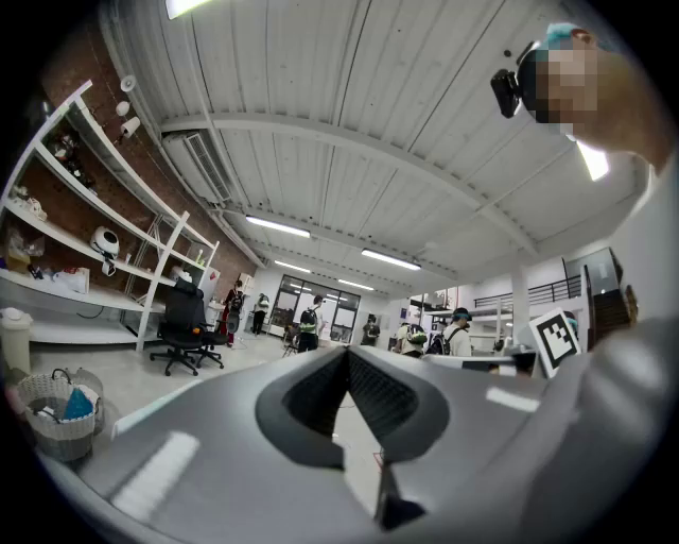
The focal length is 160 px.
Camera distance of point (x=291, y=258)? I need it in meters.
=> 4.79
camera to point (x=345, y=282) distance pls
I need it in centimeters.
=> 522
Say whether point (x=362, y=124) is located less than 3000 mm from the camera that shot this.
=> yes
